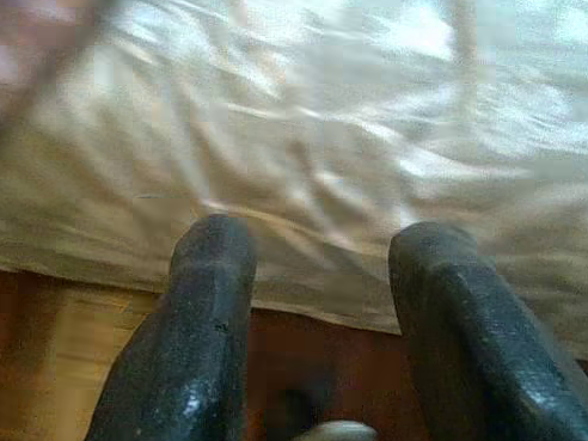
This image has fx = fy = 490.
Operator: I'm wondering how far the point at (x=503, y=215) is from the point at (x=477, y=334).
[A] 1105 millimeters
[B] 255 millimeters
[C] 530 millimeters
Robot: B
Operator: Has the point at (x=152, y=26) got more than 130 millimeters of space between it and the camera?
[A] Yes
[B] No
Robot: A
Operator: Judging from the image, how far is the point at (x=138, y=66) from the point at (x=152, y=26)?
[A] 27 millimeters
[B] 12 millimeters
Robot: A
